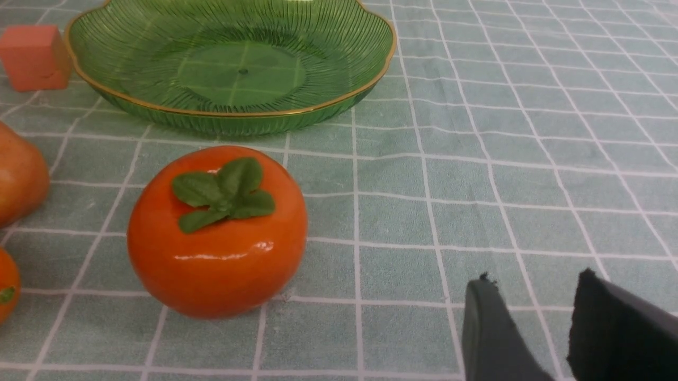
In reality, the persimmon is 8.2 cm wide.
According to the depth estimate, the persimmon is 20.4 cm from the camera.
